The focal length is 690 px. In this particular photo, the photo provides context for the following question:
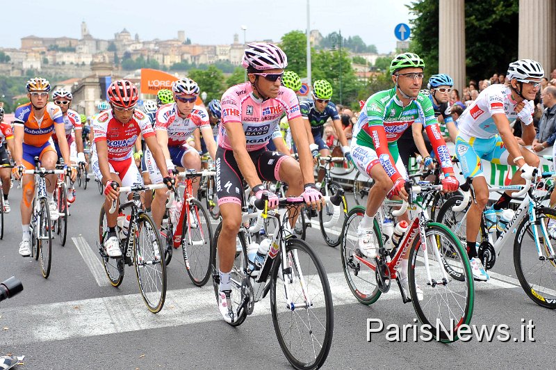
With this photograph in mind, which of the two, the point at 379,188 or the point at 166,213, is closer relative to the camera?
the point at 379,188

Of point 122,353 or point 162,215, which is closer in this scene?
point 122,353

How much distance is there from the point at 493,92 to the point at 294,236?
3.12 meters

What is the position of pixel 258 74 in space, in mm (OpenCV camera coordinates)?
(-148, -856, 5371)

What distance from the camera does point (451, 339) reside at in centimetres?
518

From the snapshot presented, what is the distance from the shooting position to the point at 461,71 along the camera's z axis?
2411 cm

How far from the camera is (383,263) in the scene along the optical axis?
19.7ft

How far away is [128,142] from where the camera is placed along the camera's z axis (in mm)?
7797

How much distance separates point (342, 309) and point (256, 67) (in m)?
2.40

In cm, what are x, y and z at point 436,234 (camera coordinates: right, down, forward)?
(121, 37, 525)

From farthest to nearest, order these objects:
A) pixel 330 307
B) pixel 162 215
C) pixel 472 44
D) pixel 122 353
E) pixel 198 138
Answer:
1. pixel 472 44
2. pixel 198 138
3. pixel 162 215
4. pixel 122 353
5. pixel 330 307

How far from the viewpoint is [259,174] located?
6145 mm

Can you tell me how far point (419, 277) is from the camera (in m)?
5.42

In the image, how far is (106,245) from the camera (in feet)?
24.1

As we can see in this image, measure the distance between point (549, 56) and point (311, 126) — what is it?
1209 centimetres

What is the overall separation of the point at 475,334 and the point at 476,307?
32.7 inches

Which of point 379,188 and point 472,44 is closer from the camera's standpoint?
point 379,188

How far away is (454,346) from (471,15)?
25503mm

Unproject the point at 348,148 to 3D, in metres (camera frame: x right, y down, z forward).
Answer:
(1.05, -0.54, 10.33)

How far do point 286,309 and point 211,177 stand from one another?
373 inches

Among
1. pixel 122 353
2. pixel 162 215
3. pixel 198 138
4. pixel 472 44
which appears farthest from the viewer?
pixel 472 44

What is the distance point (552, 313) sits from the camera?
5.98 m

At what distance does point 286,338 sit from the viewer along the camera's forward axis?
4.89m
